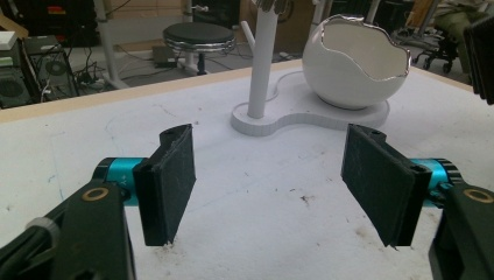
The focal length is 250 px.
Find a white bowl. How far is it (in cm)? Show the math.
Position in the image: (355, 64)
Opposite edges: (308, 41), (398, 88)
Apparent size = √((398 − 308)² + (88 − 41)²) = 102 px
Physical size ≈ 12.4 cm
Depth = focal length × physical size ÷ apparent size = 250 × 12.4 ÷ 102 = 30.4 cm
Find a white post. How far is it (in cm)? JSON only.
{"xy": [266, 18], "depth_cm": 23.4}
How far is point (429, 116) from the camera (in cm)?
38.9
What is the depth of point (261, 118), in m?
0.300
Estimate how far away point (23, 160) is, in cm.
22.2
